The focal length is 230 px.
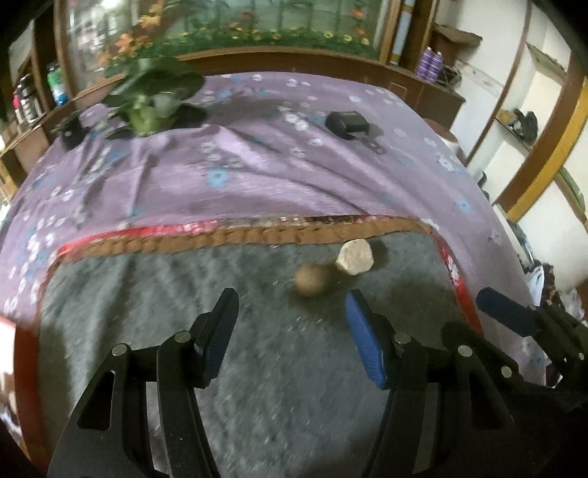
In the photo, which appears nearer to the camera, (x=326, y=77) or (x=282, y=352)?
(x=282, y=352)

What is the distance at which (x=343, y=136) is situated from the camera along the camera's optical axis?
272 mm

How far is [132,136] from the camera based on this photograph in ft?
0.839

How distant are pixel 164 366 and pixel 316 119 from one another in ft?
1.114

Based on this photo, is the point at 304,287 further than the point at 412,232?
No

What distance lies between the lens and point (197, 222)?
17.0 centimetres

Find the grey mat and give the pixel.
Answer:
(257, 367)

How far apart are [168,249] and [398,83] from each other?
1414 millimetres

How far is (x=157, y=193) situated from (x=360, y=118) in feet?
0.886

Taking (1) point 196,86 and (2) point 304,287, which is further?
(1) point 196,86

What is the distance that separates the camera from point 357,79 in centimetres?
101.0

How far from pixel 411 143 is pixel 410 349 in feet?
1.088

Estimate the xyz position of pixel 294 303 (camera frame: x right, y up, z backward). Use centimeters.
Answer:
(0.2, -4.2, -14.6)

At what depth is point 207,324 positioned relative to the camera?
83 mm

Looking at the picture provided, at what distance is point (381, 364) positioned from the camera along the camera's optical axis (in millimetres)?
66

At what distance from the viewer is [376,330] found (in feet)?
0.265

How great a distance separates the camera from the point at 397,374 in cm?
5.9

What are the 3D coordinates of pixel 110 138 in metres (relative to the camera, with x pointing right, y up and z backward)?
(-0.300, 0.169, -0.257)

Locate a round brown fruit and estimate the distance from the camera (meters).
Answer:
(311, 280), 0.137 meters
